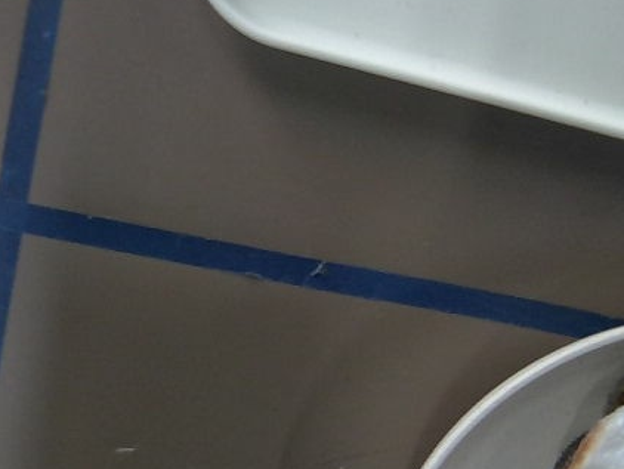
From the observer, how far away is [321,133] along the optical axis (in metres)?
0.217

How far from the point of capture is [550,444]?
0.235 meters

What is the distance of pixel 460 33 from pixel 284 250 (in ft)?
0.284

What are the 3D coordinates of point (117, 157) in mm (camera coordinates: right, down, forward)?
(-61, -24, 212)

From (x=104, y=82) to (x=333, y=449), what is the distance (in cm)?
14.3

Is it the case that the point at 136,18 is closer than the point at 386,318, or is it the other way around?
the point at 136,18

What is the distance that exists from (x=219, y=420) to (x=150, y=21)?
0.430 feet

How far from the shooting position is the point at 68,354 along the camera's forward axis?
22.2 centimetres

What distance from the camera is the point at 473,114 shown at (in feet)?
0.726

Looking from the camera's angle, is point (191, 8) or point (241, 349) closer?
point (191, 8)

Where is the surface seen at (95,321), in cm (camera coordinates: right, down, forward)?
(-7.1, 2.9, 22.1)

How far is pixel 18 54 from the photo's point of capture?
20.4 centimetres

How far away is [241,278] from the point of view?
0.732 ft

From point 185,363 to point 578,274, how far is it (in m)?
0.135

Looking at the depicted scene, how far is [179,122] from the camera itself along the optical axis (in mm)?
213

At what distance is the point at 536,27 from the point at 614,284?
3.52 inches

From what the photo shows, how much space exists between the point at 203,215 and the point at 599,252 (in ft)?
0.433

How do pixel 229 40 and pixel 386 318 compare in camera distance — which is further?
pixel 386 318

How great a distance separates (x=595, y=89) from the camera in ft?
0.724

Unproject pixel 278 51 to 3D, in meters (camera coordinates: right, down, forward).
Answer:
(-0.010, -0.056, 0.212)

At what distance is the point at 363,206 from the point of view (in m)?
0.223
